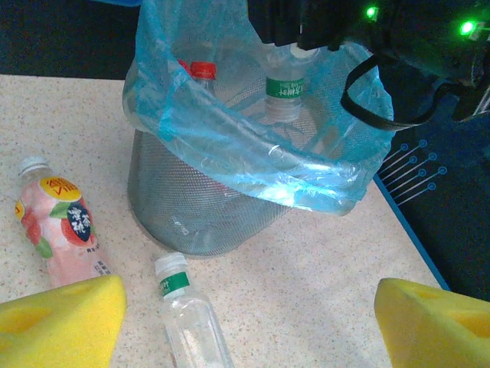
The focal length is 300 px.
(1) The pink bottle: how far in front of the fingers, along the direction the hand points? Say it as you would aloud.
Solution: Twenty centimetres
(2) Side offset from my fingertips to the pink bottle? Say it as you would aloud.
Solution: Left twenty-one centimetres
